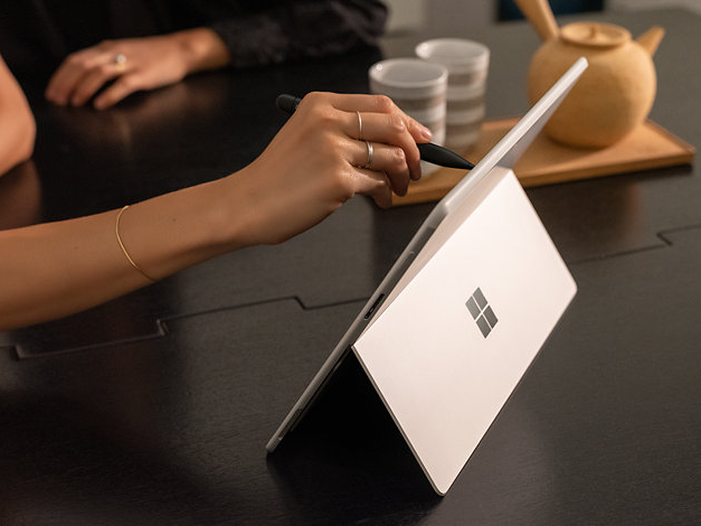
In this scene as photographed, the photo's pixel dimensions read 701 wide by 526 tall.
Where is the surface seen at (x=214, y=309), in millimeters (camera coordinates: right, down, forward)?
(-140, 48, 963)

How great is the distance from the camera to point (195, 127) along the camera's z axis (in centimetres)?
138

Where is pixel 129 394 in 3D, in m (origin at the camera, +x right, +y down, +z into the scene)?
(-0.20, 0.12, 0.84)

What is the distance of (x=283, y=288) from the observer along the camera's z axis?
1.00 metres

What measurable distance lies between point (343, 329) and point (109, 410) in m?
0.24

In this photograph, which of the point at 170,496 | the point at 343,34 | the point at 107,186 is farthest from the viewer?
the point at 343,34

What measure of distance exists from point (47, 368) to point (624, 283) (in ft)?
1.95

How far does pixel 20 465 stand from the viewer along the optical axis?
0.76m

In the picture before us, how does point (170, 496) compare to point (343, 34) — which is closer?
point (170, 496)

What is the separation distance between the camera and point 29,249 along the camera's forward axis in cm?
83

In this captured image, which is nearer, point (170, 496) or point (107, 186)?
point (170, 496)

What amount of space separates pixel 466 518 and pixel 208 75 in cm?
106

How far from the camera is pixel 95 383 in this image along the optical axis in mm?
856

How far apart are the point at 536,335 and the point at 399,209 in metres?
0.33

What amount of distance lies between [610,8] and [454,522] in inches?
108

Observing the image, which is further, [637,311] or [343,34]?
[343,34]

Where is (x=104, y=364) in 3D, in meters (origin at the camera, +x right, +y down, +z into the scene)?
(-0.23, 0.10, 0.88)

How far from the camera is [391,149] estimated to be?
80cm

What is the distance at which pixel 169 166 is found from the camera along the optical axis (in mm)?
1250

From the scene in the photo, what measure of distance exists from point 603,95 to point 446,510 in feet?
2.21

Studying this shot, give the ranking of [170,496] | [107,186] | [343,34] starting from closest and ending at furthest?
[170,496]
[107,186]
[343,34]

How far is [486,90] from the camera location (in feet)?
4.81

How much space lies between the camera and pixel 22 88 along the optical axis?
153 cm
